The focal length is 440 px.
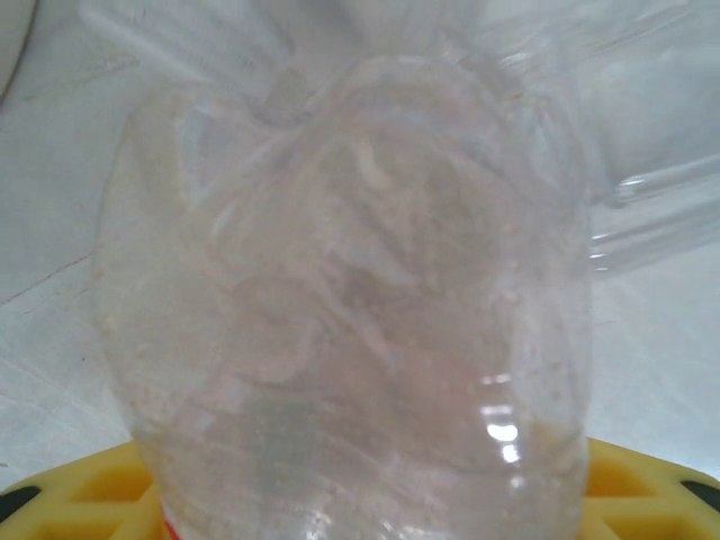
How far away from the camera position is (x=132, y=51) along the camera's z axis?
4.85 inches

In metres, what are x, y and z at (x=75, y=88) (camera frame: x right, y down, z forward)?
(-0.079, -0.052, 0.125)

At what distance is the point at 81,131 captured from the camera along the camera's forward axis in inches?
4.95

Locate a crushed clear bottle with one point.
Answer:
[349,304]

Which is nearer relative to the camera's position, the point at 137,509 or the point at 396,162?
the point at 137,509

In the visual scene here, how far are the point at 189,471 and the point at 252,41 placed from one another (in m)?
0.108

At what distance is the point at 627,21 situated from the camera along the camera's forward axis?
114 mm

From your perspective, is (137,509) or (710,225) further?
(710,225)

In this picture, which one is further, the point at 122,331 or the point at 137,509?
the point at 122,331

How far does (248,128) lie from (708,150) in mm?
123

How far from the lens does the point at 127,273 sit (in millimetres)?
128

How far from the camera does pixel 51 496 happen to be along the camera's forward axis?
0.197 feet

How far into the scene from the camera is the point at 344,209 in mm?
122

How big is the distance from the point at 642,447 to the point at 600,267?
0.169ft

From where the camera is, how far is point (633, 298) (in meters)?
0.118

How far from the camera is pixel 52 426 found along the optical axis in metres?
0.132

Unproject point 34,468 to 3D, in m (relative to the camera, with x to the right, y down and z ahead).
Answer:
(-0.098, 0.060, 0.134)

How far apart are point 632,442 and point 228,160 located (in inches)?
5.40
